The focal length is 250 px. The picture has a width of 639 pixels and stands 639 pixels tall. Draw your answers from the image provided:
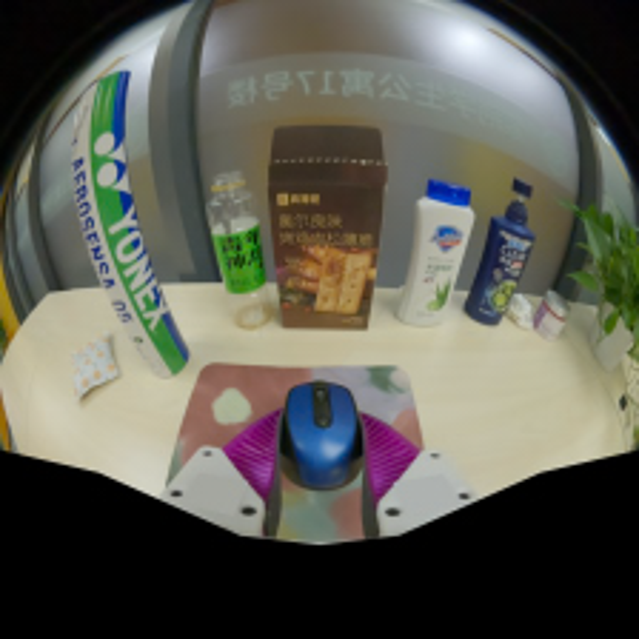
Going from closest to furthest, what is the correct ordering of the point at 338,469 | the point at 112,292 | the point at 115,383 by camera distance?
1. the point at 338,469
2. the point at 112,292
3. the point at 115,383

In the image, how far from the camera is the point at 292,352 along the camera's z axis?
1.044 ft

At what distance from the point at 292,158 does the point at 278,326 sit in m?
0.227

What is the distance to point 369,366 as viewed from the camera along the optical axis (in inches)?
11.49

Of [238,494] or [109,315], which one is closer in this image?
[238,494]

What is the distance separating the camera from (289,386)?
0.275 metres

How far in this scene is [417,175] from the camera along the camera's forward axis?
382 millimetres

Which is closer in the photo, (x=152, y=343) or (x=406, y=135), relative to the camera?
(x=152, y=343)

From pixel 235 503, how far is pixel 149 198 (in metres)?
0.625

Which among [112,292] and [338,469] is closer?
[338,469]

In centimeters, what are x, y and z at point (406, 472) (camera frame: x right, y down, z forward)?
(3.5, 6.2, 8.3)

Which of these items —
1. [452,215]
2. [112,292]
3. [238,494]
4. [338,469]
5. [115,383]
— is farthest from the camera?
[115,383]

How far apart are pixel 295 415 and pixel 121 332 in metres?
0.410

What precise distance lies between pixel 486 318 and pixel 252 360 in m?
0.357

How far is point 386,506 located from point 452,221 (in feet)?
0.929

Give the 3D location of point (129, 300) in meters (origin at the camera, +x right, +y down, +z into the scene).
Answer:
(-0.195, -0.018, 0.200)

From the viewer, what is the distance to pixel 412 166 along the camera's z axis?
37.3 cm

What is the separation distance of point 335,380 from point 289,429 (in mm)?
153

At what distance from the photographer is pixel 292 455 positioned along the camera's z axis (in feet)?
0.406

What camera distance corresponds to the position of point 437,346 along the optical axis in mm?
317

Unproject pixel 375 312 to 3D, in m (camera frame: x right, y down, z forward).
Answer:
(0.084, -0.010, 0.375)

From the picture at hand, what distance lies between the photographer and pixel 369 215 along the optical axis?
9.36 inches

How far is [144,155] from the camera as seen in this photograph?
1.151 feet
